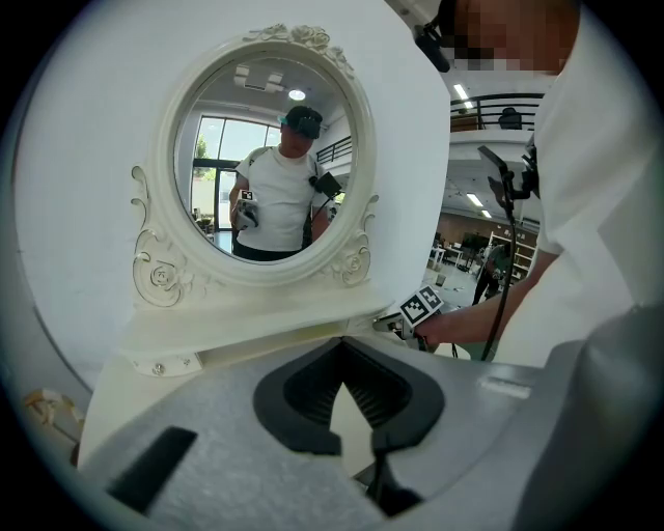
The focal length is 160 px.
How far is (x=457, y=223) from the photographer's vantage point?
449.8 cm

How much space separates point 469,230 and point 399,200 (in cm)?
580.8

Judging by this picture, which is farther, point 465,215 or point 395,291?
point 465,215

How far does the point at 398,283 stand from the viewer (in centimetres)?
76.5

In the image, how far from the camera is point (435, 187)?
0.707m

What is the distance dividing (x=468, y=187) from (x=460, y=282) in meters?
2.830

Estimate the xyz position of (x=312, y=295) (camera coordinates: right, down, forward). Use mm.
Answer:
(-67, 95, 460)

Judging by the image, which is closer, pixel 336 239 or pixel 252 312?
pixel 252 312

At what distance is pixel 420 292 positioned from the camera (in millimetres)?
330

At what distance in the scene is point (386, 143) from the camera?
0.439 meters

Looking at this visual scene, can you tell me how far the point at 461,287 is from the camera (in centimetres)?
382.2

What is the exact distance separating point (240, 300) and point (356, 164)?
501 mm

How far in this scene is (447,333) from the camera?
28.7 cm

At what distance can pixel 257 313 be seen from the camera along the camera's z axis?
1.127 ft

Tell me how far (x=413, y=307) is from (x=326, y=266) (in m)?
0.261

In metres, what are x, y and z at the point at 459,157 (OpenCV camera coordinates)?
(2.185, -1.883, 2.003)

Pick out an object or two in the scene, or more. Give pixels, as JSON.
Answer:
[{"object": "oval mirror", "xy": [272, 172]}]

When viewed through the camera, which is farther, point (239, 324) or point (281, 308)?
point (281, 308)
